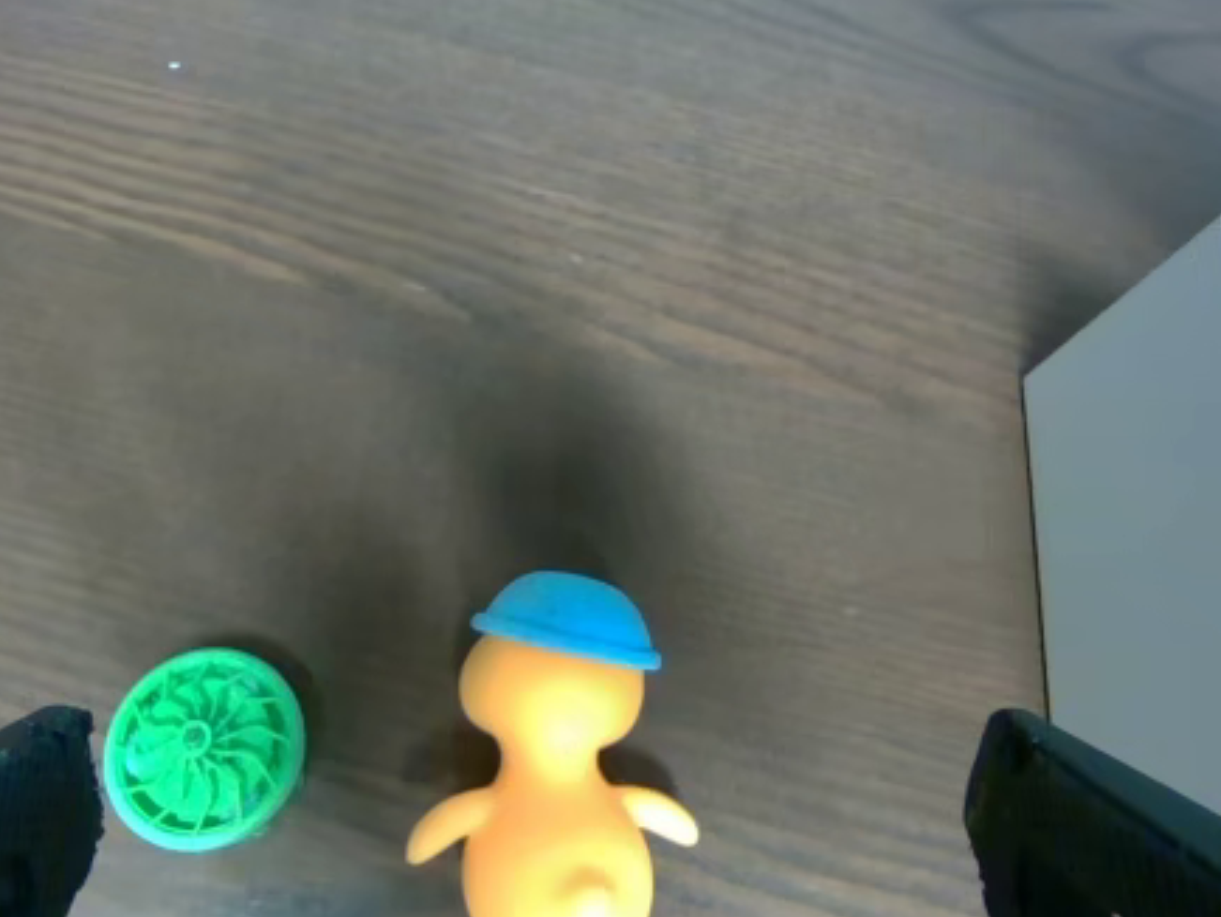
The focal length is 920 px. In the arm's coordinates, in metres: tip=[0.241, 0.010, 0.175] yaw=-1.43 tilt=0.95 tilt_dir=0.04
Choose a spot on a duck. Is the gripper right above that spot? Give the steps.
Duck: at (550, 825)
Going straight down, the gripper lands at: (430, 852)
Gap right in the image ≈ 0.029 m
Gap up in the image ≈ 0.005 m
Image right, in the arm's axes = (cos(yaw), sin(yaw)) = (cos(-1.43), sin(-1.43)) = (0.140, -0.990)
Image up, in the arm's axes = (-sin(yaw), cos(yaw)) = (0.990, 0.140)
Move = gap right × image right + gap up × image up = 0.029 × (0.140, -0.990) + 0.005 × (0.990, 0.140) = (0.009, -0.028) m
Target = tip + move = (0.241, 0.010) + (0.009, -0.028) = (0.250, -0.018) m
Distance to move = √(0.009² + (-0.028)²) = 0.029 m
Lined up (within 0.02 m)? 0.029 ≥ 0.02, so no
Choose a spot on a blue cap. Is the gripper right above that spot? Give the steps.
Blue cap: at (566, 614)
Going straight down, the gripper lands at: (430, 852)
Gap right in the image ≈ 0.033 m
Gap up in the image ≈ 0.059 m
Image right, in the arm's axes = (cos(yaw), sin(yaw)) = (cos(-1.43), sin(-1.43)) = (0.140, -0.990)
Image up, in the arm's axes = (-sin(yaw), cos(yaw)) = (0.990, 0.140)
Move = gap right × image right + gap up × image up = 0.033 × (0.140, -0.990) + 0.059 × (0.990, 0.140) = (0.063, -0.024) m
Target = tip + move = (0.241, 0.010) + (0.063, -0.024) = (0.304, -0.014) m
Distance to move = √(0.063² + (-0.024)²) = 0.067 m
Lined up (within 0.02 m)? 0.067 ≥ 0.02, so no
